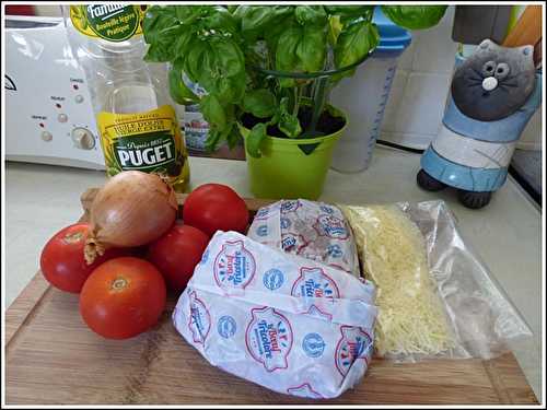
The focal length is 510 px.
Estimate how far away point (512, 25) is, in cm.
50.3
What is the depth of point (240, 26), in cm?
46.4
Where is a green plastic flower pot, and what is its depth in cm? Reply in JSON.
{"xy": [291, 165], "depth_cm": 54.5}
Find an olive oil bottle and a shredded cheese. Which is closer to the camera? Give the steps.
Olive oil bottle: pixel (127, 93), depth ≈ 58.7 cm
Shredded cheese: pixel (399, 282), depth ≈ 46.9 cm
Comparison: 46.9 < 58.7
Closer to the camera: shredded cheese
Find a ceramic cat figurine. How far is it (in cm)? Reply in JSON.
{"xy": [483, 123], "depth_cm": 54.6}
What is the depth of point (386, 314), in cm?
44.1
